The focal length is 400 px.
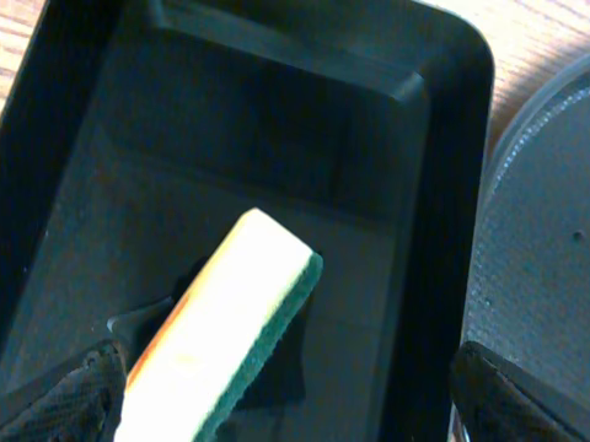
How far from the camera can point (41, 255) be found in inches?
6.74

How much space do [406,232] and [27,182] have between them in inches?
6.85

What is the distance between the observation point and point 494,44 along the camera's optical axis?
0.799 ft

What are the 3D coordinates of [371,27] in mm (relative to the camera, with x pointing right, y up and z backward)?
(39, 98, -201)

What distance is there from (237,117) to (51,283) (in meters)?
0.114

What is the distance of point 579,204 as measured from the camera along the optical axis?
23.0cm

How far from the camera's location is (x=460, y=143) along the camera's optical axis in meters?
0.194

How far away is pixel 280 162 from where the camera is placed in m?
0.201

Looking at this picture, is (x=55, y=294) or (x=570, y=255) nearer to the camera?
(x=55, y=294)

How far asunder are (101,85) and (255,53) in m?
0.078

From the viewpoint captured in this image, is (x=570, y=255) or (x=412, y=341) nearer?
(x=412, y=341)

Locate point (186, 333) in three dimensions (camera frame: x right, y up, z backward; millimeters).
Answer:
(-35, -37, -129)

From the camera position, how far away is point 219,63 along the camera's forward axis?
0.203 m

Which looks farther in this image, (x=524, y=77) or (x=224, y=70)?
(x=524, y=77)

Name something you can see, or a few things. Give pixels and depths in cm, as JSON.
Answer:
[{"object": "yellow-green sponge", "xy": [225, 332], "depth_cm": 13.1}]

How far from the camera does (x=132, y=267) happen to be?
0.179m

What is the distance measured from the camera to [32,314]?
0.547 ft

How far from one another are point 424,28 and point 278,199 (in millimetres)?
110
